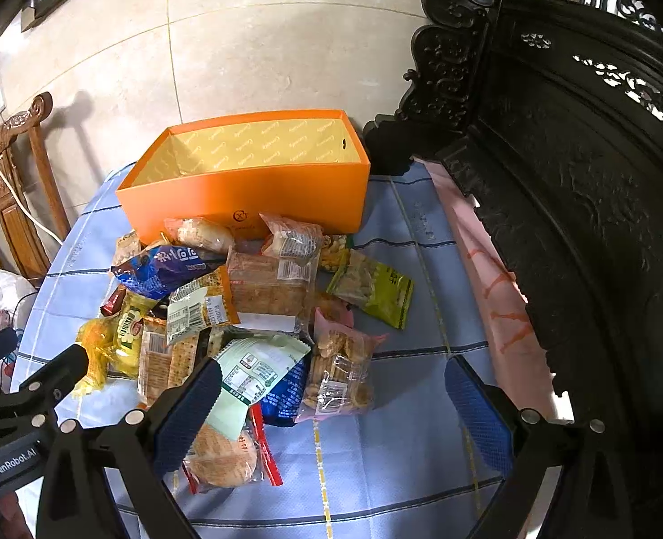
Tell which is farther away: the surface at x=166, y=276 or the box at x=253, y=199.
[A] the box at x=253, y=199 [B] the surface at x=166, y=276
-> A
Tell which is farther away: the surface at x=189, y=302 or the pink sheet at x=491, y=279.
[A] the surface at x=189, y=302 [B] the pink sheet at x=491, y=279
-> B
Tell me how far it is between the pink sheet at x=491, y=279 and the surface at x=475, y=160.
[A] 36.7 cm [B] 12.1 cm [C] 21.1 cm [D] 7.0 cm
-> C
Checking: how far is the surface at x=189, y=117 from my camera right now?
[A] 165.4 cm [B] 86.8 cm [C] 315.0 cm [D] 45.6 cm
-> D
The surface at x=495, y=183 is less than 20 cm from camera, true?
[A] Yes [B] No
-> B
